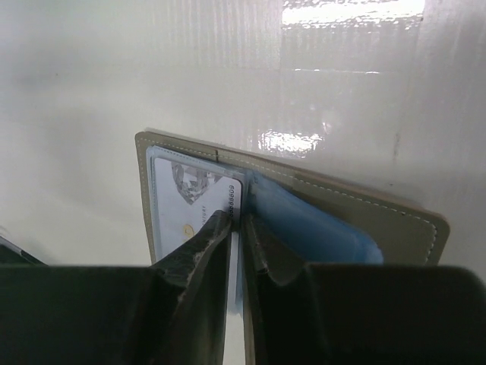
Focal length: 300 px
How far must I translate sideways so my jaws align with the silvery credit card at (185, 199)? left: 3 centimetres
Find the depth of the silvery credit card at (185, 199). 16 centimetres
